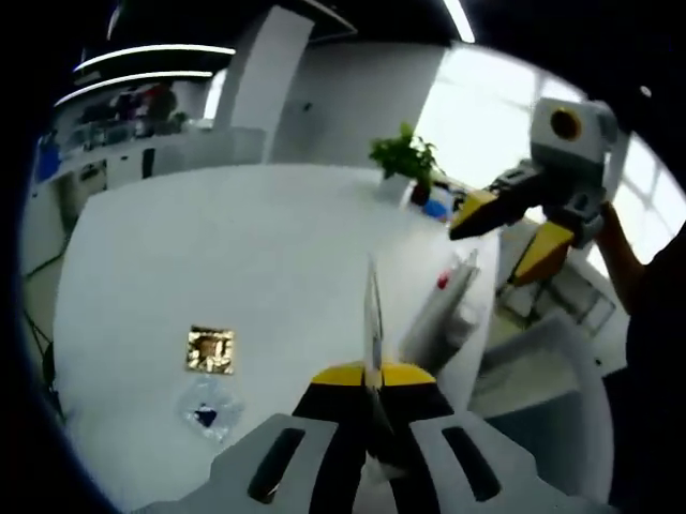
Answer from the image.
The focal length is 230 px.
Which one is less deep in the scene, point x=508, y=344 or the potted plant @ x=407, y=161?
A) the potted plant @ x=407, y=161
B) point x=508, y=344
B
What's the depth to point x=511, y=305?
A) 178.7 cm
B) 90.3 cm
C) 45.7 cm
A
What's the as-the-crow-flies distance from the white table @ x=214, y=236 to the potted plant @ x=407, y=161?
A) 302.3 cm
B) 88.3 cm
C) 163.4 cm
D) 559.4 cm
B
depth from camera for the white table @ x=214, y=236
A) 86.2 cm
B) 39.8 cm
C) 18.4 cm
B
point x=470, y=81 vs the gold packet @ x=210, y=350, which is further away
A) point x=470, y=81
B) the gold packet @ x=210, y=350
A
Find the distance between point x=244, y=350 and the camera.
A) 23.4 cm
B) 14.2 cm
A
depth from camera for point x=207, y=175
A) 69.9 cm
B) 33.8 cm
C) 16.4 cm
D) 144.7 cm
A
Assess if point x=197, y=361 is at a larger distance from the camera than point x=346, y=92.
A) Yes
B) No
B
